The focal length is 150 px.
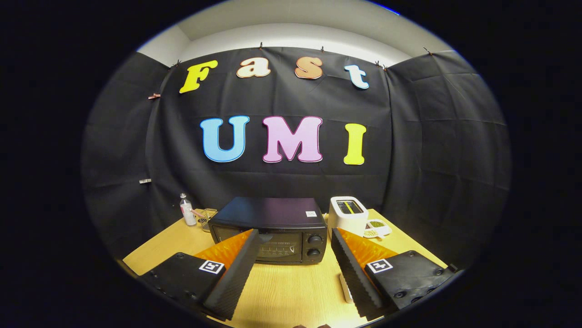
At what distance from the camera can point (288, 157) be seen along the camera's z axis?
86.8 cm

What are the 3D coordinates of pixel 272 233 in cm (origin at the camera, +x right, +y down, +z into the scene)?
(-5.7, 17.8, 33.6)

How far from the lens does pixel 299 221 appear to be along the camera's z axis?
0.369 meters

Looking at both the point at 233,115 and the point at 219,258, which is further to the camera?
the point at 233,115

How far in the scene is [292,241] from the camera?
0.347m

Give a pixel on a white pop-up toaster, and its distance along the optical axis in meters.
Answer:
(348,212), 0.481 meters

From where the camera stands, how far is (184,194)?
0.548 m

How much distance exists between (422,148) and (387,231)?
0.718 meters

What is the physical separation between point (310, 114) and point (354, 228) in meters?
0.744

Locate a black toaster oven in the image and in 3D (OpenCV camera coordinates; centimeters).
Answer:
(272, 230), at (-5.7, 16.8, 33.5)

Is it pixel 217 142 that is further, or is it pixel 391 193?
pixel 391 193

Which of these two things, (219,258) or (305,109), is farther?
(305,109)

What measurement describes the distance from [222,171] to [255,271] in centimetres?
67.5

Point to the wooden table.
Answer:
(291, 287)

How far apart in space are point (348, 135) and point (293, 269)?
88.4 centimetres

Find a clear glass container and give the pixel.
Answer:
(206, 217)

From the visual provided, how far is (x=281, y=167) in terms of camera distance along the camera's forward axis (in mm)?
871

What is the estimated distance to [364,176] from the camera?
3.091ft

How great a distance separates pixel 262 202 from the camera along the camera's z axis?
498 millimetres

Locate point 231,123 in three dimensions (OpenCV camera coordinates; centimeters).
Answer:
(-38.0, -32.0, 78.7)

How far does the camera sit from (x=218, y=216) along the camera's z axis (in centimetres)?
37.2

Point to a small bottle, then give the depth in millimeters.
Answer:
[186, 210], 529 millimeters
